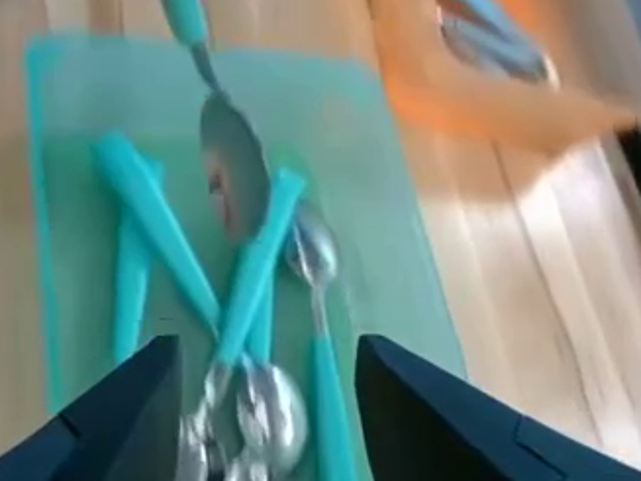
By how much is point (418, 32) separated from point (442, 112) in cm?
5.6

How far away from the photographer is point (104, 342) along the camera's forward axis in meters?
0.288

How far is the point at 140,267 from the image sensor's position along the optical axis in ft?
0.988

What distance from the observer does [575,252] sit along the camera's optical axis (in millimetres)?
477

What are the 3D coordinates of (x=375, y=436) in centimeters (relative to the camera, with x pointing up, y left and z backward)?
(-3.0, -0.8, -9.8)

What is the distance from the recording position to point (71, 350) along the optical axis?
279mm

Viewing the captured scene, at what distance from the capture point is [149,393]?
0.079 metres

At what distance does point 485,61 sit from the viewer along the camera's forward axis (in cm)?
51.0

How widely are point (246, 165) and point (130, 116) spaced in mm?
71

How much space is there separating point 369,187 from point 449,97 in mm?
80

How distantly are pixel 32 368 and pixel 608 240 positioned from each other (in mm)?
413

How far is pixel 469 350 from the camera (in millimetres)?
395

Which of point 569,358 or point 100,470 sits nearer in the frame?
point 100,470

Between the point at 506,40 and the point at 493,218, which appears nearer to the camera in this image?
the point at 493,218

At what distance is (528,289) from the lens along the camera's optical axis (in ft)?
1.443

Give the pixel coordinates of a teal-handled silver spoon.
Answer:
[195,32]

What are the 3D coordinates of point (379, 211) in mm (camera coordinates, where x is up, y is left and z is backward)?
(18, -34, -406)

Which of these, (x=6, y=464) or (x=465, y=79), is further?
(x=465, y=79)
